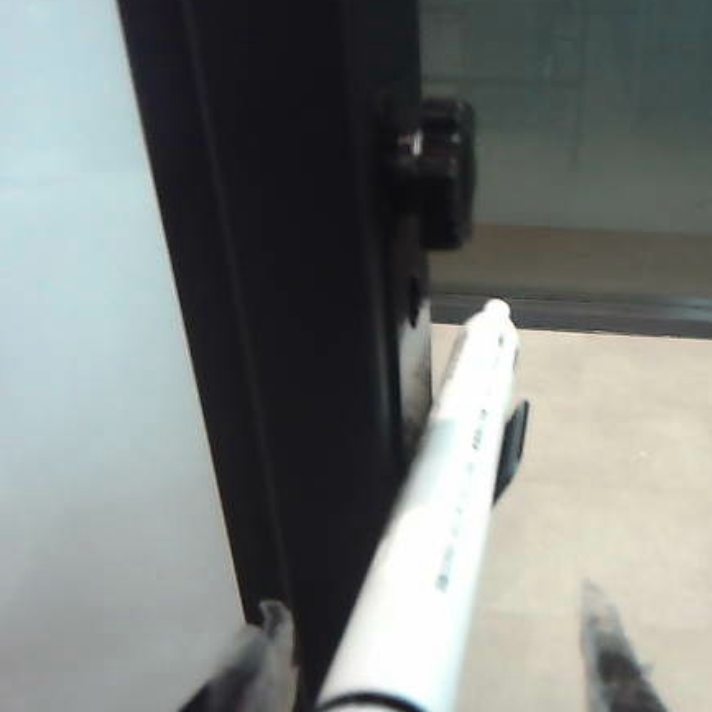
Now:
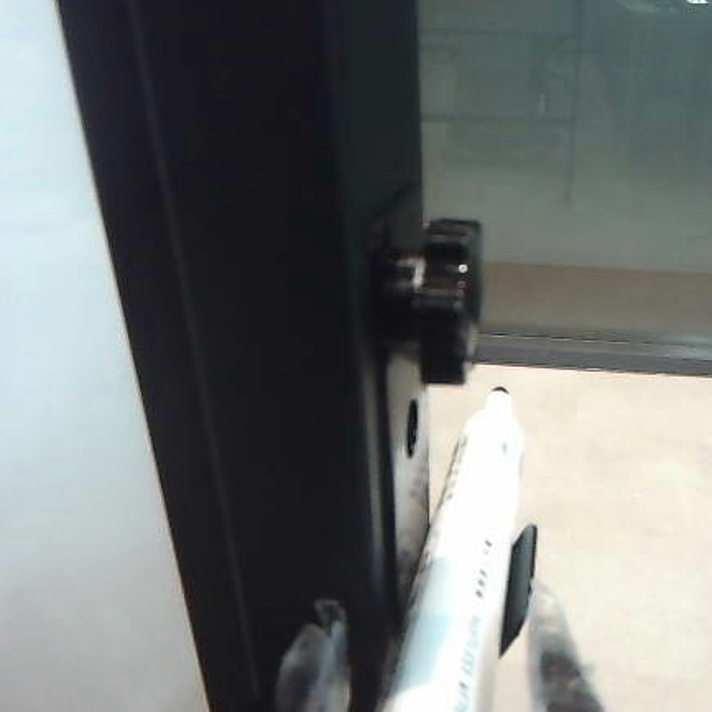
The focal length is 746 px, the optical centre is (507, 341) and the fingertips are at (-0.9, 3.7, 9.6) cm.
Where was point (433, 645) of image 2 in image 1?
[432, 478]
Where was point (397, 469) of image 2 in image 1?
[401, 340]
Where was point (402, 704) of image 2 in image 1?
[405, 520]
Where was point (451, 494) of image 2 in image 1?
[451, 375]
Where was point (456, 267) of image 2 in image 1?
[450, 137]
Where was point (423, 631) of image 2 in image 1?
[424, 469]
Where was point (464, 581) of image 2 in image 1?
[462, 436]
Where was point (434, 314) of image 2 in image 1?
[432, 181]
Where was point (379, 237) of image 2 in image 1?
[381, 105]
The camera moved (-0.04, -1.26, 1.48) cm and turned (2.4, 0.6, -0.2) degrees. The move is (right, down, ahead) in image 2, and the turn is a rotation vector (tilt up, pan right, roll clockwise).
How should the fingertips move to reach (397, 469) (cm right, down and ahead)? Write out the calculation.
In image 1: (401, 340)
Lens distortion: small
Corrected for the turn = (401, 340) rotated by (-2.4, -0.6, 0.2) degrees = (393, 371)
Shift in y = 371 - 469 = -98 px
Pixels from centre = 371 - 341 = 30 px
Depth = (focal length * move down - pixels from centre * move ahead) / shift = (746 * (-1.26) - 30 * 1.48) / (-98) = (-939.96 - 44.4) / (-98) = -984.36 / (-98) = 10.0 cm
Right of the camera = (x - centre x) * depth / focal length = (397 - 507) * 10.0 / 746 = -1.5 cm
Down from the camera = (y - centre y) * depth / focal length = (469 - 341) * 10.0 / 746 = 1.7 cm
From the fingertips = (right, down, depth) - fingertips = (-1.5, 1.7, 10.0) - (-0.9, 3.7, 9.6) = (-0.6, -2.0, 0.4) cm
Would the fingertips close on that exact spot? maybe
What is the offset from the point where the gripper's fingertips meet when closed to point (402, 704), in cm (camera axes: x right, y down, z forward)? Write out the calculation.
In image 1: (405, 520)
Lens distortion: small
Corrected for the turn = (405, 520) rotated by (-2.4, -0.6, 0.2) degrees = (395, 553)
Shift in y = 553 - 704 = -151 px
Pixels from centre = 553 - 341 = 212 px
Depth = (focal length * move down - pixels from centre * move ahead) / shift = (746 * (-1.26) - 212 * 1.48) / (-151) = (-939.96 - 313.76) / (-151) = -1253.72 / (-151) = 8.3 cm
Right of the camera = (x - centre x) * depth / focal length = (402 - 507) * 8.3 / 746 = -1.2 cm
Down from the camera = (y - centre y) * depth / focal length = (704 - 341) * 8.3 / 746 = 4.0 cm
From the fingertips = (right, down, depth) - fingertips = (-1.2, 4.0, 8.3) - (-0.9, 3.7, 9.6) = (-0.3, 0.3, -1.3) cm
Would the fingertips close on that exact spot? yes
